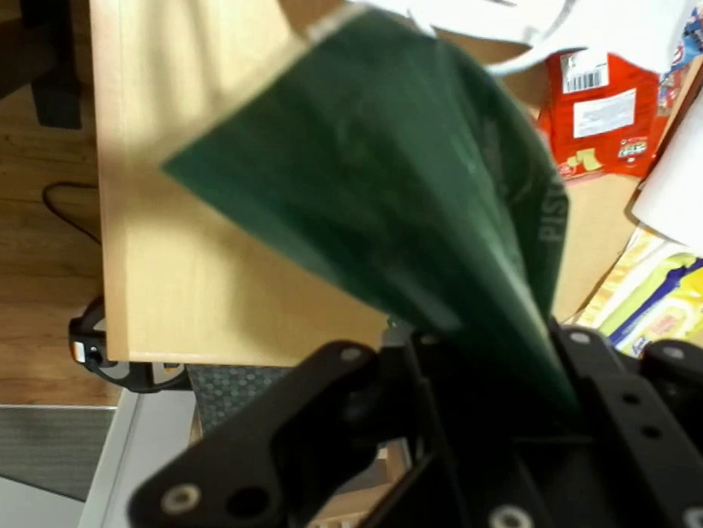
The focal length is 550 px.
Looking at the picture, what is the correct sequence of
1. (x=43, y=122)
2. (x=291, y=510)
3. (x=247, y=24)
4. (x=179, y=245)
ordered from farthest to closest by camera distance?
1. (x=43, y=122)
2. (x=179, y=245)
3. (x=247, y=24)
4. (x=291, y=510)

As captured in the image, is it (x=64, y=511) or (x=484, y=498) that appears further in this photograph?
(x=64, y=511)

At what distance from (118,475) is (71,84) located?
844 millimetres

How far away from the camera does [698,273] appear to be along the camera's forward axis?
2.018ft

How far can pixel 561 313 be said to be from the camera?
0.671 meters

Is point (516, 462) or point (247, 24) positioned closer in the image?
point (516, 462)

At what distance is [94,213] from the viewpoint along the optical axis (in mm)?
1343

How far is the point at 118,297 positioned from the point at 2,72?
45.4 cm

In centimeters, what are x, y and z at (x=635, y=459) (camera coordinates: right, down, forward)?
(4.1, 2.9, 7.8)

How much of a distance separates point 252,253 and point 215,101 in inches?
6.20

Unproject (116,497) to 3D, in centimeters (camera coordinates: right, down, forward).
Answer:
(-50.5, 50.3, 121.7)

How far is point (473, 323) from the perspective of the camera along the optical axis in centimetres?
11.1

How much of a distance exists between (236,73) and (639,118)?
37.3 centimetres

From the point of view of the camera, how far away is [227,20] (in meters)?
0.469

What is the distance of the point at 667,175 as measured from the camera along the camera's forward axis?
0.544 metres

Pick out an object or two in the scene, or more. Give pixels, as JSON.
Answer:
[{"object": "white bag handle", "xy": [525, 64]}, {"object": "packet", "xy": [360, 167]}]

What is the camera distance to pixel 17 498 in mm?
1711

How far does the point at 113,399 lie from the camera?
162.7cm
